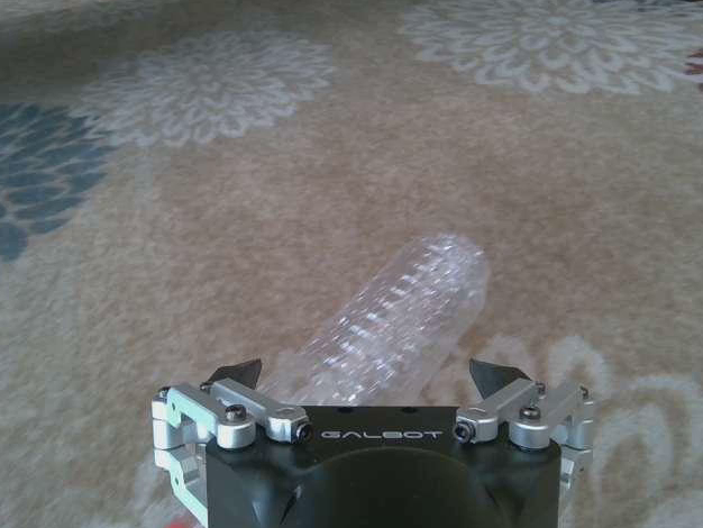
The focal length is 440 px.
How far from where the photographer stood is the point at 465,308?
0.280 m

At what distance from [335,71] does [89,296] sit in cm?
40.7

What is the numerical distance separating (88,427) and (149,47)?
0.613m

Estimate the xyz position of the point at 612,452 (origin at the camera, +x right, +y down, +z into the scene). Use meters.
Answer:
(0.139, 0.101, 0.234)

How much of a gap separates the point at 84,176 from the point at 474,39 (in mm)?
522

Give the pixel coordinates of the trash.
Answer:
(386, 320)

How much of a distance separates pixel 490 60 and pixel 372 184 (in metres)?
0.296

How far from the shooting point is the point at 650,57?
0.540 meters

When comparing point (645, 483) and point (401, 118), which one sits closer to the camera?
point (645, 483)

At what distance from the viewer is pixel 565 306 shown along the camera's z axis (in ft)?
0.983

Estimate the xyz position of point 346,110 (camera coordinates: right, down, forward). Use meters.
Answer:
(-0.006, -0.173, 0.497)

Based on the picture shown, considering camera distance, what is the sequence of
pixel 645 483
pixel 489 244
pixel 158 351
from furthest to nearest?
pixel 489 244, pixel 158 351, pixel 645 483

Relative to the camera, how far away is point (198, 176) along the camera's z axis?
42.8cm

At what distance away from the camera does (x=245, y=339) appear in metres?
0.295

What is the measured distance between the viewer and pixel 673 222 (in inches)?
13.67

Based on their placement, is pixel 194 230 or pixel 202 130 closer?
pixel 194 230

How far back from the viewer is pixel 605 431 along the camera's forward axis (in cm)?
24.1

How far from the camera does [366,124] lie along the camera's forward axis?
1.560 feet
